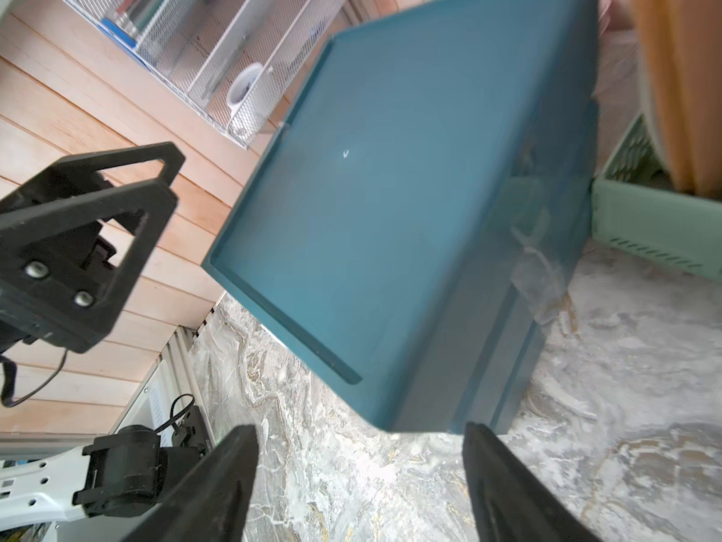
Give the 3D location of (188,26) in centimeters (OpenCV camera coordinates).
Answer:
(-25.7, -34.1, 44.9)

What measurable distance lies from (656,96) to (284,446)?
47.0 cm

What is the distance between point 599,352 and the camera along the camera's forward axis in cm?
25.4

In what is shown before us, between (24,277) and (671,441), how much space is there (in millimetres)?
388

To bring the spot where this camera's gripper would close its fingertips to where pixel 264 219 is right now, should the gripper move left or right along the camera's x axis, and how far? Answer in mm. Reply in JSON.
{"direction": "left", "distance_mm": 66}

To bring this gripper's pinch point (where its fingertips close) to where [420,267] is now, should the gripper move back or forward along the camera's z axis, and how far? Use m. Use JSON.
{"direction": "forward", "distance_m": 0.024}

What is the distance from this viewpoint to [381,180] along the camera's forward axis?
0.152m

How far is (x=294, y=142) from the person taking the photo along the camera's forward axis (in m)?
0.220

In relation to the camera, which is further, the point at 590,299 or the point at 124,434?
the point at 124,434

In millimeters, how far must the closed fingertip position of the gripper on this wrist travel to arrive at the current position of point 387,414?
15

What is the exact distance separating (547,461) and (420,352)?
0.726 feet

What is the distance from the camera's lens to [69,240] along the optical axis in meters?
0.145

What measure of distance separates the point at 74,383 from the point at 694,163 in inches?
36.25

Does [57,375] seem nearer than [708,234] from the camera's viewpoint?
No

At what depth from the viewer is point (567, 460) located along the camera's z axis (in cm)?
24.1

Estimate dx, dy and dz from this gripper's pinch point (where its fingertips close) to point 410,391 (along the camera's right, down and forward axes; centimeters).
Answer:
(1.7, -0.8, 1.6)

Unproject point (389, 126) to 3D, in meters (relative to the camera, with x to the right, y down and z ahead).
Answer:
(0.015, -0.074, 0.165)

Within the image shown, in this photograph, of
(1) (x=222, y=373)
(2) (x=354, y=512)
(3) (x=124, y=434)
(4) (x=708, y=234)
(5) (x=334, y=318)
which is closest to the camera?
(5) (x=334, y=318)

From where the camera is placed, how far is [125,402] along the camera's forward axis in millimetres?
686

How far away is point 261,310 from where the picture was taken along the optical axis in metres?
0.161

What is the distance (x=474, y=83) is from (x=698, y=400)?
0.852 ft

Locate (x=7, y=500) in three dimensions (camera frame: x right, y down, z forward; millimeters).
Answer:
(-362, 220, 313)

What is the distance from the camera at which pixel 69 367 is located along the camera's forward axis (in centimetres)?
59.0

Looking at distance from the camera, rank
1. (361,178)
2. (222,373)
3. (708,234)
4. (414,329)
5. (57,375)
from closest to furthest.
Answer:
1. (414,329)
2. (361,178)
3. (708,234)
4. (222,373)
5. (57,375)

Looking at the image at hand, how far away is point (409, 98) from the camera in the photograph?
0.163 metres

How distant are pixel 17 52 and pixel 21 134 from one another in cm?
9.9
